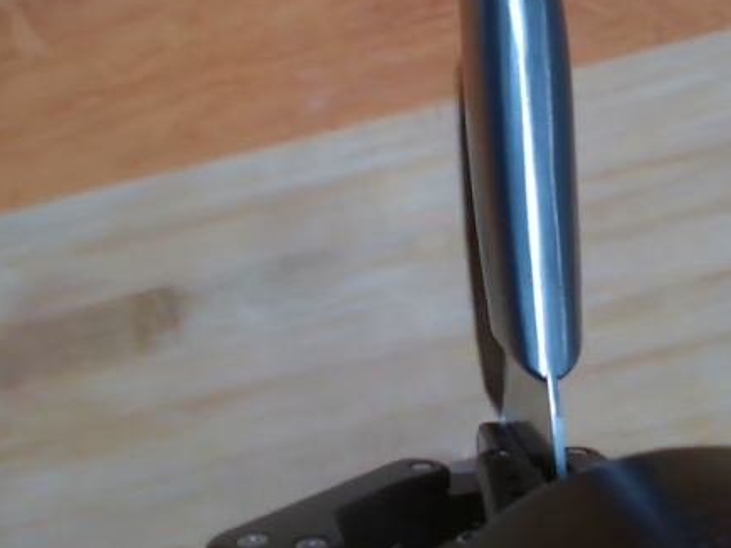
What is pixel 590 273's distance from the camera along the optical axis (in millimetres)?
235

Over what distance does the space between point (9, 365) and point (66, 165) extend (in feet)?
0.24

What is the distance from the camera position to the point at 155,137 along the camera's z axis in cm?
27.0

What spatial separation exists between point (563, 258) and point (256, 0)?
170 mm

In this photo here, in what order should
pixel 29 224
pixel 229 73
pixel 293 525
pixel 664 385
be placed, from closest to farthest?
1. pixel 293 525
2. pixel 664 385
3. pixel 29 224
4. pixel 229 73

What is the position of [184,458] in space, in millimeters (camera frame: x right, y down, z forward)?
(-56, 56, 235)

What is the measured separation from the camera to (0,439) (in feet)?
0.79

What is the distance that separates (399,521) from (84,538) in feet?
0.47

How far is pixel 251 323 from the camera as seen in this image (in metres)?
0.24

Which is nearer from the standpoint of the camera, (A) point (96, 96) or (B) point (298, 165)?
(B) point (298, 165)

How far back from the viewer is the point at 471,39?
167mm

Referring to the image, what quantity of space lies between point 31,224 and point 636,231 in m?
0.19

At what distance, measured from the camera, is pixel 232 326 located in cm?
24.0

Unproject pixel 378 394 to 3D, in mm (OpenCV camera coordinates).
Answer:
(4, 37, 234)

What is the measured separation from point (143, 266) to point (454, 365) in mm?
104

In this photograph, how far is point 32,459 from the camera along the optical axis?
0.782 ft

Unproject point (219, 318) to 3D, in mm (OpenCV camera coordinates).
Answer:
(-46, 14, 241)

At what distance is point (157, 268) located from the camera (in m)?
0.24

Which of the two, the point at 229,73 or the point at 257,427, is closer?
the point at 257,427

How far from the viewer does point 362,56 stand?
26.9 centimetres

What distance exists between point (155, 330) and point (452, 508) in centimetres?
13.5

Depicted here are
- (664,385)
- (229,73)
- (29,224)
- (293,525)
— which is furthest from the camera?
(229,73)

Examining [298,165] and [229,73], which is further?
[229,73]
